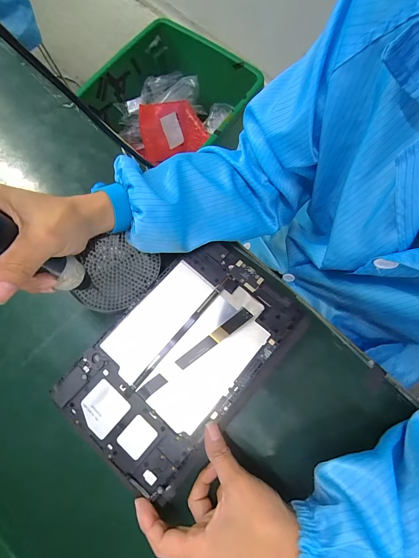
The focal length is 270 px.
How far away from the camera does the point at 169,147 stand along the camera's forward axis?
0.670 metres

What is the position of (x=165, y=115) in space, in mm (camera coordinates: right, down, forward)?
(-101, -382, 631)

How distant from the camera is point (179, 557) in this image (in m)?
0.213

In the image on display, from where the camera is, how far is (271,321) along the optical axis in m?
0.298

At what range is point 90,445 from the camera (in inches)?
10.50

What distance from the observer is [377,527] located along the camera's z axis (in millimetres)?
203

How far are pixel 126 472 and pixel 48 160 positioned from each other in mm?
394

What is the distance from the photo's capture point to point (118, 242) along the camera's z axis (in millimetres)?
341

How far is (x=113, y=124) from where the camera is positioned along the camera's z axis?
2.129 ft

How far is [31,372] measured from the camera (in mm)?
308

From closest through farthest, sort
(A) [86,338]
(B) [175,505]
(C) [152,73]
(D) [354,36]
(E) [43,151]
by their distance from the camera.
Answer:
(D) [354,36] → (B) [175,505] → (A) [86,338] → (E) [43,151] → (C) [152,73]

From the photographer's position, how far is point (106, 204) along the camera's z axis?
25.5 centimetres

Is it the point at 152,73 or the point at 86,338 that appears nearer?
the point at 86,338

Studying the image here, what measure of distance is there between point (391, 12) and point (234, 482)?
0.379 metres

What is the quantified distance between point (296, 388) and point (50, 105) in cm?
51.6

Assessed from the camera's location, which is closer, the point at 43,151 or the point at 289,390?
the point at 289,390

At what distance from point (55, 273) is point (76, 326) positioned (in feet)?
0.315

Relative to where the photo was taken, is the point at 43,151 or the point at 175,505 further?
the point at 43,151

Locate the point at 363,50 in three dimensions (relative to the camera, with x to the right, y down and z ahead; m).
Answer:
(0.121, -0.179, 0.210)

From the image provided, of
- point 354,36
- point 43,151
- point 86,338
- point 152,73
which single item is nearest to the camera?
point 354,36

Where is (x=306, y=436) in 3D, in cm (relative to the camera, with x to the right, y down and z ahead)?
(10.6, 17.2, 29.2)

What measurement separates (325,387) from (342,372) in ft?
0.083

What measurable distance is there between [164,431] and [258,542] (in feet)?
0.378
